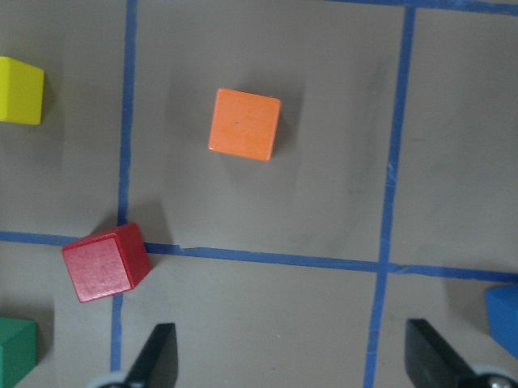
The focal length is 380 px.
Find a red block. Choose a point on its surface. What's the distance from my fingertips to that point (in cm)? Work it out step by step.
Where the fingertips would meet: pixel (288, 329), depth ≈ 16.0 cm
Red block: pixel (107, 263), depth ≈ 30.4 cm
Ahead = object depth − fingertip depth = 30.4 − 16.0 = 14.4 cm
Right of the fingertips ≈ -13.6 cm
Down from the fingertips ≈ -0.2 cm
Total distance = √(ahead² + right² + down²) = √(14.4² + (-13.6)² + (-0.2)²) = 19.8 cm
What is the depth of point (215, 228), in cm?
35.0
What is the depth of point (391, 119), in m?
0.34
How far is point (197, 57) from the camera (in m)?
0.33
